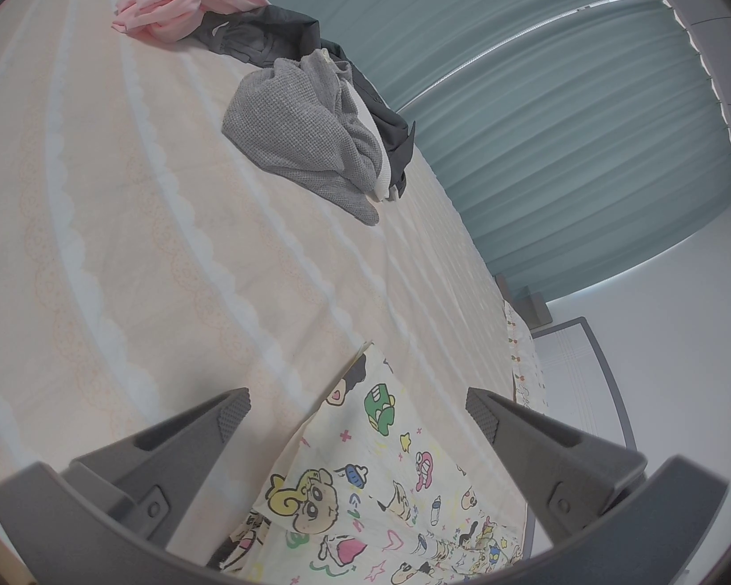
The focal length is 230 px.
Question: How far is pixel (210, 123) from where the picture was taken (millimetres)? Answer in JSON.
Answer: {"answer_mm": 163}

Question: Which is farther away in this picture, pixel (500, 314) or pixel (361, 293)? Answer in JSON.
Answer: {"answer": "pixel (500, 314)"}

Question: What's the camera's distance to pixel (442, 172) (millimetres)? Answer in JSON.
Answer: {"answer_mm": 1276}

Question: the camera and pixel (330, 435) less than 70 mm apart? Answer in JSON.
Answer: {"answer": false}

